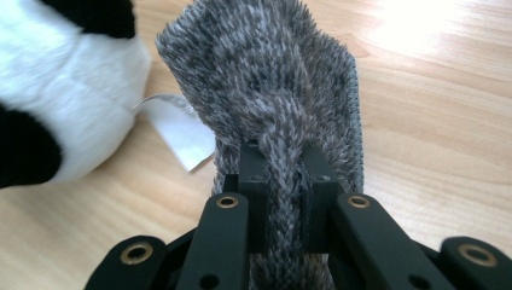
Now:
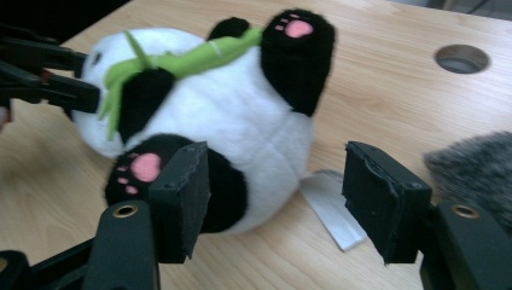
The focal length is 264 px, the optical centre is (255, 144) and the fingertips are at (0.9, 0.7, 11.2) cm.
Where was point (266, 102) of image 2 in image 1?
[42, 26]
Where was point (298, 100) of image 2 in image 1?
[88, 18]
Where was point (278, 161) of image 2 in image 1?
[81, 92]
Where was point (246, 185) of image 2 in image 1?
[44, 126]
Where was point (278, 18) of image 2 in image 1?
out of view
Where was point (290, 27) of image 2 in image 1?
out of view
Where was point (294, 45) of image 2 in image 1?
out of view
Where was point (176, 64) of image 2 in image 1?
out of view
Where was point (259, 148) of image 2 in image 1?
[44, 80]
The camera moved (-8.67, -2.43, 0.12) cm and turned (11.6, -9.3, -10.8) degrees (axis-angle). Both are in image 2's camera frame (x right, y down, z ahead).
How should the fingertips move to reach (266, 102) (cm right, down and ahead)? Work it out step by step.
Same point in image 1: (42, 26)
Lens distortion: small
Without the rotation = (42, 26) rotated by (-11.6, 9.3, 10.8) degrees = (133, 66)
Shift in x = 133 − 266 = -133 px
Pixels from centre = 133 − 255 = -122 px
Depth = (focal length × move right − pixels from centre × move ahead) / shift = (264 × (-8.67) − (-122) × 0.12) / (-133) = (-2288.88 − (-14.64)) / (-133) = -2274.24 / (-133) = 17.1 cm
Right of the camera = (x − centre x) × depth / focal length = (266 − 255) × 17.1 / 264 = 0.7 cm
Down from the camera = (y − centre y) × depth / focal length = (102 − 144) × 17.1 / 264 = -2.7 cm
Offset = (right, down, depth) − fingertips = (0.7, -2.7, 17.1) − (0.9, 0.7, 11.2) = (-0.2, -3.4, 5.9) cm
Would the fingertips close on that exact spot? no
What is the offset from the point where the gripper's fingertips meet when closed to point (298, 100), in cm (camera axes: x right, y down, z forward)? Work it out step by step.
Same point in image 1: (88, 18)
Lens distortion: small
Without the rotation = (88, 18) rotated by (-11.6, 9.3, 10.8) degrees = (170, 64)
Shift in x = 170 − 298 = -128 px
Pixels from centre = 170 − 255 = -85 px
Depth = (focal length × move right − pixels from centre × move ahead) / shift = (264 × (-8.67) − (-85) × 0.12) / (-128) = (-2288.88 − (-10.2)) / (-128) = -2278.68 / (-128) = 17.8 cm
Right of the camera = (x − centre x) × depth / focal length = (298 − 255) × 17.8 / 264 = 2.9 cm
Down from the camera = (y − centre y) × depth / focal length = (100 − 144) × 17.8 / 264 = -3.0 cm
Offset = (right, down, depth) − fingertips = (2.9, -3.0, 17.8) − (0.9, 0.7, 11.2) = (2.0, -3.7, 6.6) cm
Would the fingertips close on that exact spot? no
